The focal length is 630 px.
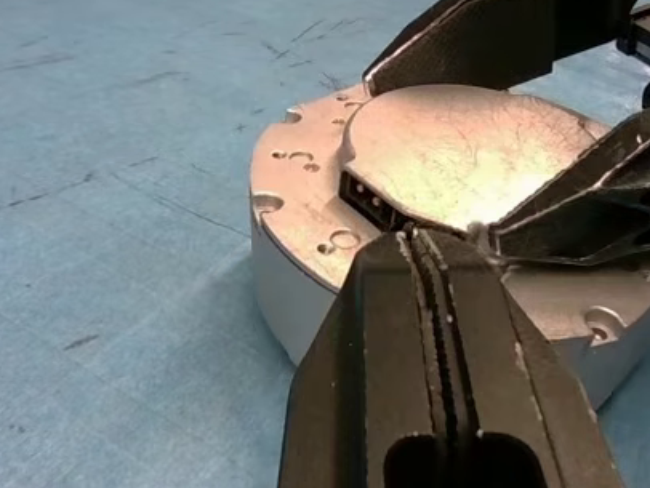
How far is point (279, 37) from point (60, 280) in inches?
7.16

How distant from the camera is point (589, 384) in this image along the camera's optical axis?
0.113 m

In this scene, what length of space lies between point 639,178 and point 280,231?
0.204ft

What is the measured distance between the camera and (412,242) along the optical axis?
0.306 ft

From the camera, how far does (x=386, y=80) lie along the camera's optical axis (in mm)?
147

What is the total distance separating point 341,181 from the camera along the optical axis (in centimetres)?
12.1

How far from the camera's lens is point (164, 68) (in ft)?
0.819

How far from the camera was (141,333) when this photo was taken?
13.8 cm

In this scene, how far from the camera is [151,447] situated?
0.383 feet

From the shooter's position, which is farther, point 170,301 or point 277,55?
point 277,55

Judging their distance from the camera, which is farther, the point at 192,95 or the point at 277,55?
the point at 277,55

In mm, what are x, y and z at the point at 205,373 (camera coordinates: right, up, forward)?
(-24, -26, 131)

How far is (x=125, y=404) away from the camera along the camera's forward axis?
123mm

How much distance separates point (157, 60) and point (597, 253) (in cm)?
20.3

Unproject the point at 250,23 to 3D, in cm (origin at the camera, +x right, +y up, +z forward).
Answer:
(-3.6, 10.8, 30.4)

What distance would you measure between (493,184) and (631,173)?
24mm

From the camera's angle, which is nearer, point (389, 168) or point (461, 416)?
point (461, 416)

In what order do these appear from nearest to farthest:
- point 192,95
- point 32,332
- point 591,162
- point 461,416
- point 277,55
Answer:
point 461,416 < point 591,162 < point 32,332 < point 192,95 < point 277,55

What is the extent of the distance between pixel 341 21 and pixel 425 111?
20.4 centimetres

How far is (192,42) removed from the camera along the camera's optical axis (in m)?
0.275

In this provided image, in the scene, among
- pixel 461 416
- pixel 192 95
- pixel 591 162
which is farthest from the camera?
pixel 192 95

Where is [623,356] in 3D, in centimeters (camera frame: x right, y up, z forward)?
(5.4, -2.0, 11.2)
